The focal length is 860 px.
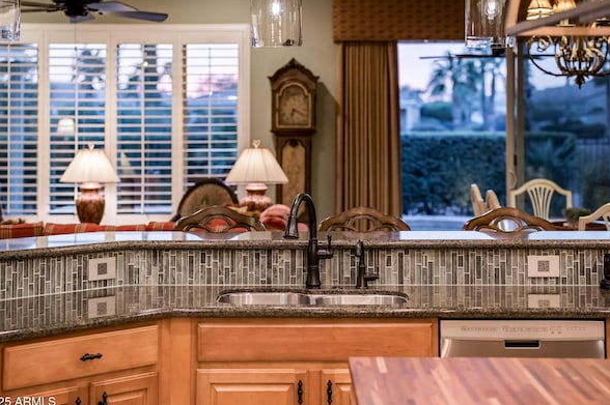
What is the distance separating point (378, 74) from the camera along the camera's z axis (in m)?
8.15

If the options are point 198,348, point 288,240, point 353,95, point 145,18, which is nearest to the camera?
point 198,348

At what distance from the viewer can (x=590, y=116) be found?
8.62 metres

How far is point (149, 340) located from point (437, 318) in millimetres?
914

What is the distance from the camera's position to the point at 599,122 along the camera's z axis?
8.62 meters

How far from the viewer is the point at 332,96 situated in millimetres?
8269

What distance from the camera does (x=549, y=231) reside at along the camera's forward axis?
381 cm

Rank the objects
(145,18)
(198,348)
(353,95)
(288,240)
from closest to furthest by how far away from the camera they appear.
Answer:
(198,348), (288,240), (145,18), (353,95)

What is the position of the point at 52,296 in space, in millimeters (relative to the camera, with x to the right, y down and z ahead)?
(-880, 329, 3008)

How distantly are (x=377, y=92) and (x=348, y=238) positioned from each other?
4997 mm

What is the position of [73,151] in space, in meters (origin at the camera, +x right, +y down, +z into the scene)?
(-2.21, -0.48, 8.23)

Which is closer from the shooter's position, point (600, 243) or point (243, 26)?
point (600, 243)

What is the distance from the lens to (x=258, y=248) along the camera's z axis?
325cm

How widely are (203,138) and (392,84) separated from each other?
6.13ft

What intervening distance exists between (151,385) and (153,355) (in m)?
0.09

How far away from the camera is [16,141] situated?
820 cm

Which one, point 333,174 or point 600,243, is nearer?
point 600,243

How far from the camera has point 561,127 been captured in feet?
28.2

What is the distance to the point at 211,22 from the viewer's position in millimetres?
8241

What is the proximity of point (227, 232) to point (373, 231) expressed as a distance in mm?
670

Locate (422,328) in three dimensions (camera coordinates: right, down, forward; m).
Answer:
(0.38, 0.41, 2.75)

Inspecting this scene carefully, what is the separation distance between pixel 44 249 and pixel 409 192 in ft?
23.1

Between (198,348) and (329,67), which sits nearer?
(198,348)
